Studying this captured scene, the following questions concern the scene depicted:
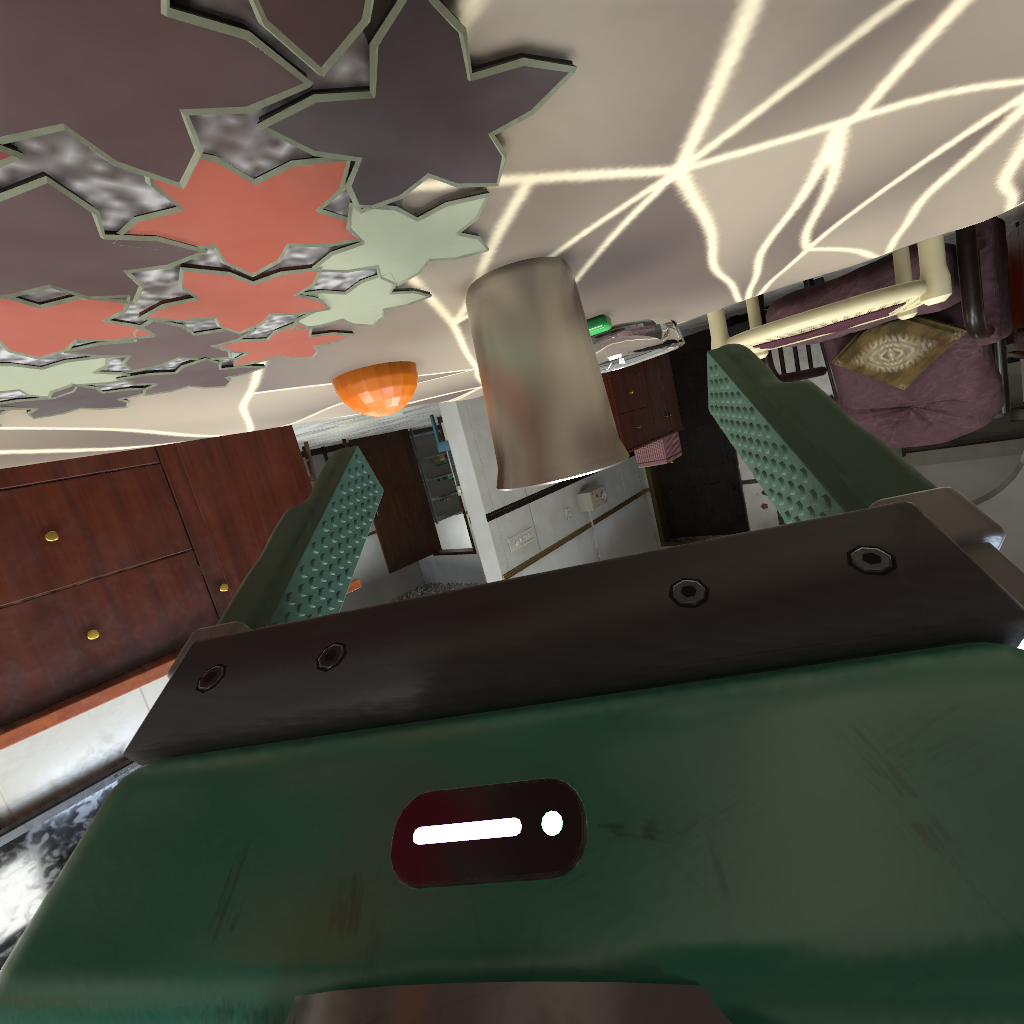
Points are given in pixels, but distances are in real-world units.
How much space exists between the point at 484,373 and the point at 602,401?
0.196ft

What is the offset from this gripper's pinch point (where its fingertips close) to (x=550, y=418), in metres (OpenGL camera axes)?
(0.013, 0.016, -0.067)

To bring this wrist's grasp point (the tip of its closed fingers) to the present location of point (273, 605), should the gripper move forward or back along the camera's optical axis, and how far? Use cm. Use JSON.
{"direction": "back", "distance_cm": 4.8}

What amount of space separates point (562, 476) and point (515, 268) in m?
0.096

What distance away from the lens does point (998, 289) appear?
1482 millimetres

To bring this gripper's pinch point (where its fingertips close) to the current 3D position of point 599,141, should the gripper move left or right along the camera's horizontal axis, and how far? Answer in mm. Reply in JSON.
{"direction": "right", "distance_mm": 20}

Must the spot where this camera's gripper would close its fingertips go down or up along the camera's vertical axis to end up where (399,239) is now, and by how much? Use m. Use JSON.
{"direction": "up", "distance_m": 0.064}

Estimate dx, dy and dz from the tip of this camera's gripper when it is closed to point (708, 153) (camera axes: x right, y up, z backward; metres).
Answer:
(0.061, 0.094, -0.007)

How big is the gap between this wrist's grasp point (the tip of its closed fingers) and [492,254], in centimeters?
9.5

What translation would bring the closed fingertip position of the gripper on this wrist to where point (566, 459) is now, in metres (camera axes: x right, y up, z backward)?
(0.020, -0.003, -0.068)

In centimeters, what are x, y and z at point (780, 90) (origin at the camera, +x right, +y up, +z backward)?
(7.6, 11.9, -13.2)

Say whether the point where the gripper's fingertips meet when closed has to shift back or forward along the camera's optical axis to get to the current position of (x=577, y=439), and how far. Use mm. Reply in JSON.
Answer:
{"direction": "forward", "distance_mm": 68}

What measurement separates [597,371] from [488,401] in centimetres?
5.6

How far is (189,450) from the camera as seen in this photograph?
141.8 centimetres

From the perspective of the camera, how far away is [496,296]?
8.44 inches

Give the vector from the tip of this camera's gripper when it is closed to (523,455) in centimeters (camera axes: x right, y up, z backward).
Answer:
(0.0, 0.0, -7.4)

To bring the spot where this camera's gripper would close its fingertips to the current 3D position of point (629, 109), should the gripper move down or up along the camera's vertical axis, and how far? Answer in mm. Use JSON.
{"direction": "up", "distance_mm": 79}

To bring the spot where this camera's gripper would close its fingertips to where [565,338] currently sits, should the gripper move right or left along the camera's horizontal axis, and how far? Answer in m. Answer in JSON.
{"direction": "right", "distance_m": 0.020}

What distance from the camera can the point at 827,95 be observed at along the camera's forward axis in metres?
0.141

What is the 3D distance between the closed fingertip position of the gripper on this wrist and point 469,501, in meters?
2.977
